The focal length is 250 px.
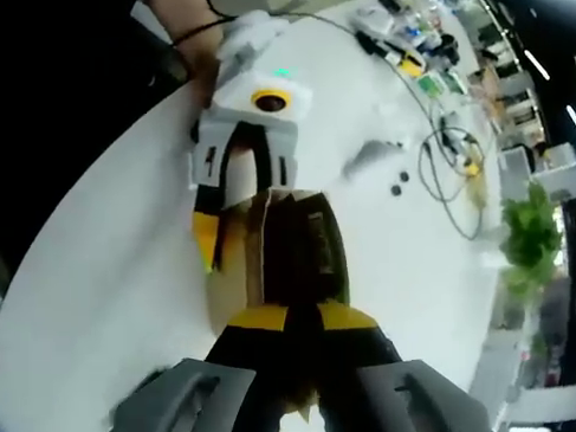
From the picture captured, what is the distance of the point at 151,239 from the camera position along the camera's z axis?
8.70 inches

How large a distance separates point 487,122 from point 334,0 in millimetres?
2213

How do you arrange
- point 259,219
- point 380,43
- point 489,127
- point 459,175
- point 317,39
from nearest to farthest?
1. point 259,219
2. point 317,39
3. point 380,43
4. point 459,175
5. point 489,127

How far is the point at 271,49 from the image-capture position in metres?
0.146

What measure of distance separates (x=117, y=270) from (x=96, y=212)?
59 mm

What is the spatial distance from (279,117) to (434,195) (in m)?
0.485

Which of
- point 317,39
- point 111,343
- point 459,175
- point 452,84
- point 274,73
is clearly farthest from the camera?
point 459,175

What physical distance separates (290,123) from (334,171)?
0.160 metres

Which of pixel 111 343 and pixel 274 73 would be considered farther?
pixel 111 343

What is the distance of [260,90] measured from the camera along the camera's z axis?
6.12 inches

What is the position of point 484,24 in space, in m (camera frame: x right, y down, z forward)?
(4.105, -3.868, 2.792)

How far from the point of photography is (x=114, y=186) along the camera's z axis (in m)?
0.204

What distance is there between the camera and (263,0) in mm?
804

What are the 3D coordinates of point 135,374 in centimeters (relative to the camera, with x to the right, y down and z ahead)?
(-15.7, 16.8, 18.4)

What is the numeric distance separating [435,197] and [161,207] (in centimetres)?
56.6

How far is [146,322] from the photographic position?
0.670 ft

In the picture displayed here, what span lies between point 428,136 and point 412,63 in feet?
0.643

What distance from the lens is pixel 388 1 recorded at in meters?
0.640

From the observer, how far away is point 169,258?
0.228 m

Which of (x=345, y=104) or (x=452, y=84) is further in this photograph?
(x=452, y=84)

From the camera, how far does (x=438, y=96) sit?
64.8 cm

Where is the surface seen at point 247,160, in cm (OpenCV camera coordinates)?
(-4.7, -6.5, 28.7)
